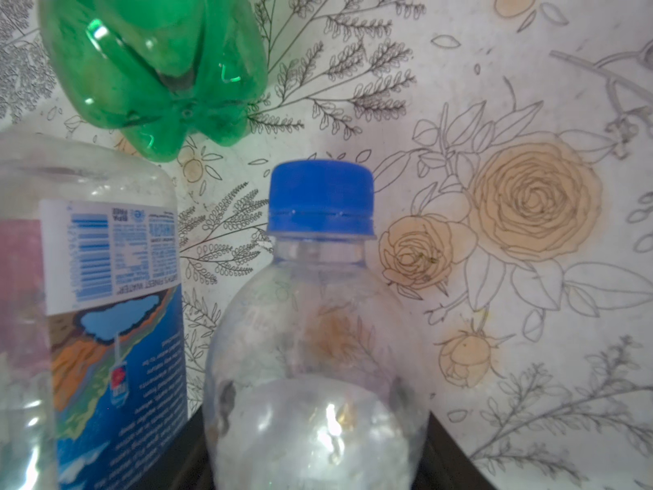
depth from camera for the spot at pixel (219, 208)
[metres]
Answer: Close to 0.123 m.
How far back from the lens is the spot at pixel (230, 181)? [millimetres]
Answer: It's 121 mm away.
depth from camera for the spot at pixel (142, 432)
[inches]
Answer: The spot at pixel (142, 432) sits about 3.6 in away.
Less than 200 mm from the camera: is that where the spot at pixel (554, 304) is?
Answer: Yes.
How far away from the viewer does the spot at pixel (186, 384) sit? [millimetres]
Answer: That's 121 mm.
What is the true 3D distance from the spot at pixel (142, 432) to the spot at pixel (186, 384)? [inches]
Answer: Around 1.1 in.
